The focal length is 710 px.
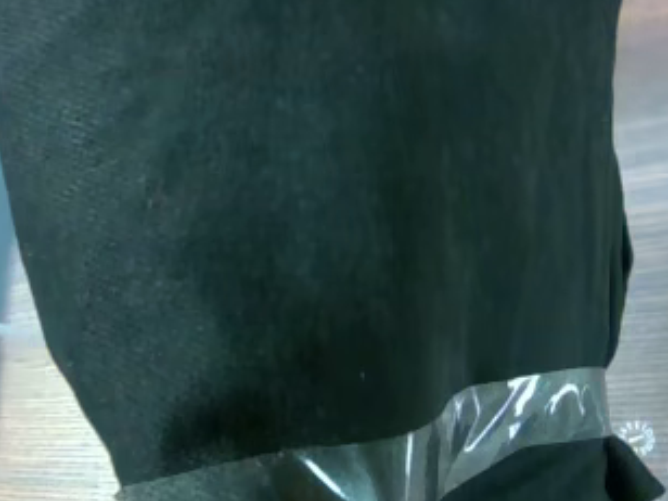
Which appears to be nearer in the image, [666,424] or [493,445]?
[493,445]

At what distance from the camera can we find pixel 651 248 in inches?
8.43

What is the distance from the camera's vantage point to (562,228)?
0.100 meters

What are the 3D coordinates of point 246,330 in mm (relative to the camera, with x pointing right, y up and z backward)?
(-8, -8, -66)

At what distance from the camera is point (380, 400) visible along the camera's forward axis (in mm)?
70

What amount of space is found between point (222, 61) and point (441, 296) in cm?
3.5

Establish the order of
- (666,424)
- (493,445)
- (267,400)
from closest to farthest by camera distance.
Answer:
(267,400)
(493,445)
(666,424)

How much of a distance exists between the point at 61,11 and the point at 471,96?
0.048 meters

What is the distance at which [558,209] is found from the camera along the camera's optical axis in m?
0.099

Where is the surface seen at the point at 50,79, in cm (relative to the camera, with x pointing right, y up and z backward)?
(-3.0, 1.8, -7.5)

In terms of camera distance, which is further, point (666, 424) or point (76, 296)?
point (666, 424)

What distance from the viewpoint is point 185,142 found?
7.1 centimetres

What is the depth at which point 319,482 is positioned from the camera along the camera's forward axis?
0.064 m

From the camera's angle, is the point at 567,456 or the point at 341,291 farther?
the point at 567,456

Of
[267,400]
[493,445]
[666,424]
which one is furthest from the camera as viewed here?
[666,424]

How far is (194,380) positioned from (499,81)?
54 mm

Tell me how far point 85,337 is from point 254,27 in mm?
37

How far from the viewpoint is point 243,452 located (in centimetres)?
6.4

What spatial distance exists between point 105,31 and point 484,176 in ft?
0.153

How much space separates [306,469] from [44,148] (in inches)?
1.69

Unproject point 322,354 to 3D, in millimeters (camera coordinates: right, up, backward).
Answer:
(-1, -10, -68)

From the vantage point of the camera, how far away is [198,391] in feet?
0.213

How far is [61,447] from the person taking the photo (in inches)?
10.91
